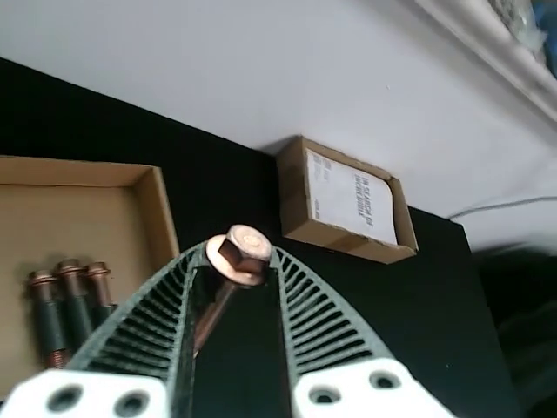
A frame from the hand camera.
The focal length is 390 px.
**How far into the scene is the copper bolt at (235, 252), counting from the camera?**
~12.3 centimetres.

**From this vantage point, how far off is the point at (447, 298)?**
~58.9 centimetres.

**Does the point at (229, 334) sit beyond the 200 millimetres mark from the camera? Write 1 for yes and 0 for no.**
1

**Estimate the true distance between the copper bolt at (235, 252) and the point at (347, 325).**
~4.4 centimetres.

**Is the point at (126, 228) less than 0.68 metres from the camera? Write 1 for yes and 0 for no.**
1

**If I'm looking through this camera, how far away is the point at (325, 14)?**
~31.0 centimetres.

